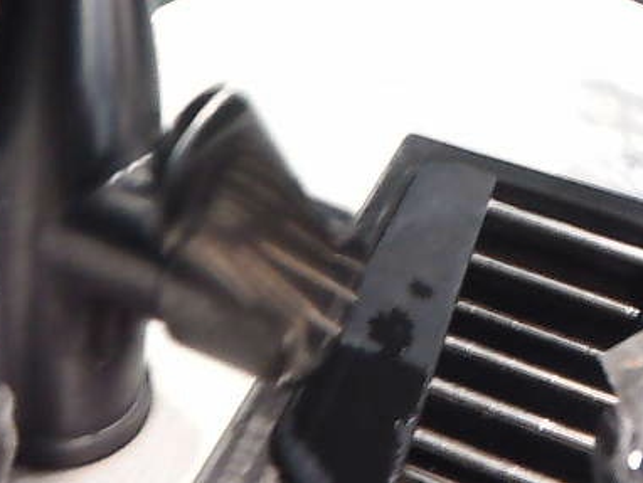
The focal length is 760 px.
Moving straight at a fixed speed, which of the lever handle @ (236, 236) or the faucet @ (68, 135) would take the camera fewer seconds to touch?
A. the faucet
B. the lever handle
B. the lever handle
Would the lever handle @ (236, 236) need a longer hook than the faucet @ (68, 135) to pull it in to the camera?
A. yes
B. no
B. no
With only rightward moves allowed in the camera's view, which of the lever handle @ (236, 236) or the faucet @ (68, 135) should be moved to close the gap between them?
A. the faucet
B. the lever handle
A. the faucet
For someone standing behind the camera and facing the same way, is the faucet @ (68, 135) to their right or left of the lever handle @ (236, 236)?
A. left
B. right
A. left
